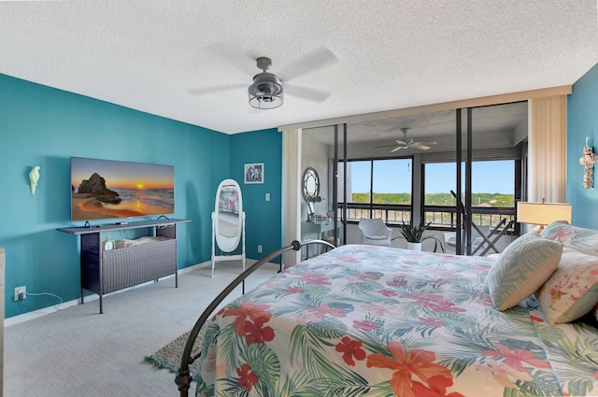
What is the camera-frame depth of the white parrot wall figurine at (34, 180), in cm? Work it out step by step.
Edges: (35, 166), (33, 195)
Physical size parallel to the image plane ≈ 28.2 cm
Apparent size = √((35 − 33)² + (195 − 166)²) = 29 px
Focal length ≈ 270 px
Depth = focal length × physical size ÷ apparent size = 270 × 28.2 ÷ 29 = 262.6 cm
